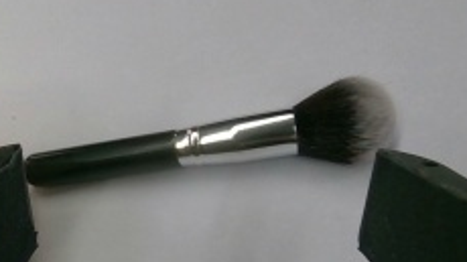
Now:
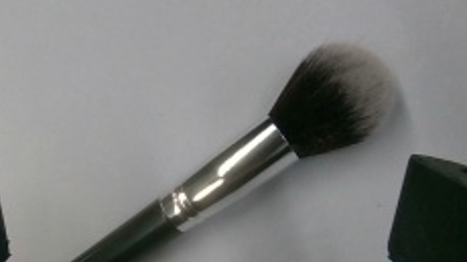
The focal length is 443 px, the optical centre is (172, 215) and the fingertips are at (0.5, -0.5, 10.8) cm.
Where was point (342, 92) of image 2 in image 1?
[354, 109]
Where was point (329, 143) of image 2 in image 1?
[326, 147]
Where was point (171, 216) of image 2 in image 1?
[178, 146]
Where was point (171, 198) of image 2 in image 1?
[185, 132]
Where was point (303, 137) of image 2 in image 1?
[310, 131]
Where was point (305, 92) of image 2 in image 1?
[328, 99]
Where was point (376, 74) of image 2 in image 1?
[385, 110]
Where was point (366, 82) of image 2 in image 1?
[375, 111]
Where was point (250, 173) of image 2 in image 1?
[256, 144]
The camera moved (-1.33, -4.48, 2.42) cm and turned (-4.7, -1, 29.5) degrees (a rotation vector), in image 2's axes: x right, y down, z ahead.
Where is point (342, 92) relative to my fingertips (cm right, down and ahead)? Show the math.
In image 1: (354, 109)
Lens distortion: small
With the camera's turn undone = (354, 109) rotated by (4.7, 1, -29.5) degrees = (280, -11)
Parallax in y = -11 - 92 = -103 px
Pixels from centre = -11 - 215 = -226 px
Depth = (focal length · move down - pixels from centre · move ahead) / parallax = (443 · (-4.48) - (-226) · 2.42) / (-103) = (-1984.64 - (-546.92)) / (-103) = -1437.72 / (-103) = 14.0 cm
Right of the camera = (x - centre x) · depth / focal length = (342 - 172) · 14.0 / 443 = 5.4 cm
Down from the camera = (y - centre y) · depth / focal length = (92 - 215) · 14.0 / 443 = -3.9 cm
From the fingertips = (right, down, depth) - fingertips = (5.4, -3.9, 14.0) - (0.5, -0.5, 10.8) = (4.9, -3.4, 3.2) cm
Between the fingers? no
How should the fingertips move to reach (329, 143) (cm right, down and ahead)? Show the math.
In image 1: (326, 147)
Lens distortion: small
With the camera's turn undone = (326, 147) rotated by (4.7, 1, -29.5) degrees = (274, 39)
Parallax in y = 39 - 143 = -104 px
Pixels from centre = 39 - 215 = -176 px
Depth = (focal length · move down - pixels from centre · move ahead) / parallax = (443 · (-4.48) - (-176) · 2.42) / (-104) = (-1984.64 - (-425.92)) / (-104) = -1558.72 / (-104) = 15.0 cm
Right of the camera = (x - centre x) · depth / focal length = (329 - 172) · 15.0 / 443 = 5.3 cm
Down from the camera = (y - centre y) · depth / focal length = (143 - 215) · 15.0 / 443 = -2.4 cm
From the fingertips = (right, down, depth) - fingertips = (5.3, -2.4, 15.0) - (0.5, -0.5, 10.8) = (4.8, -1.9, 4.2) cm
Between the fingers? no
